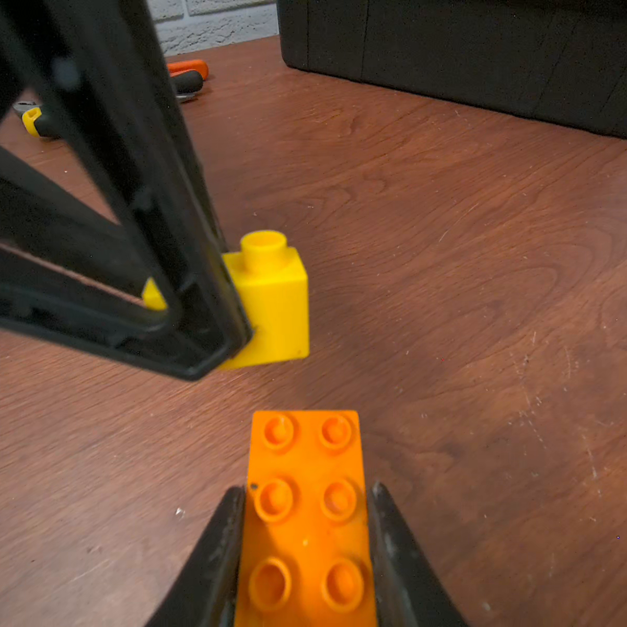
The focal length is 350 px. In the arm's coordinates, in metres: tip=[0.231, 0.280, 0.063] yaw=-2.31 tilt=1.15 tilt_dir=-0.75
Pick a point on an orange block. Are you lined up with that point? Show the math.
Orange block: at (304, 582)
Going straight down, the gripper lands at: (312, 508)
Error right in the image ~ -0.002 m
Error up in the image ~ -0.015 m
Image right, in the arm's axes = (cos(yaw), sin(yaw)) = (cos(-2.31), sin(-2.31)) = (-0.674, -0.739)
Image up, in the arm's axes = (-sin(yaw), cos(yaw)) = (0.739, -0.674)
Move = error right * image right + error up * image up = -0.002 * (-0.674, -0.739) + (-0.015) * (0.739, -0.674) = (-0.010, 0.012) m
New position = tip + move = (0.231, 0.280) + (-0.010, 0.012) = (0.221, 0.292) m
Length of the move = sqrt((-0.010)**2 + 0.012**2) = 0.016 m
Lined up (within 0.02 m)? 0.016 < 0.02, so yes
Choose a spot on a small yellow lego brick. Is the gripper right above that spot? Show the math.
Small yellow lego brick: at (266, 268)
Going straight down, the gripper lands at: (312, 508)
Error right in the image ~ -0.011 m
Error up in the image ~ 0.031 m
Image right, in the arm's axes = (cos(yaw), sin(yaw)) = (cos(-2.31), sin(-2.31)) = (-0.674, -0.739)
Image up, in the arm's axes = (-sin(yaw), cos(yaw)) = (0.739, -0.674)
Move = error right * image right + error up * image up = -0.011 * (-0.674, -0.739) + 0.031 * (0.739, -0.674) = (0.030, -0.013) m
New position = tip + move = (0.231, 0.280) + (0.030, -0.013) = (0.261, 0.267) m
Length of the move = sqrt(0.030**2 + (-0.013)**2) = 0.033 m
Lined up (within 0.02 m)? 0.033 >= 0.02, so no
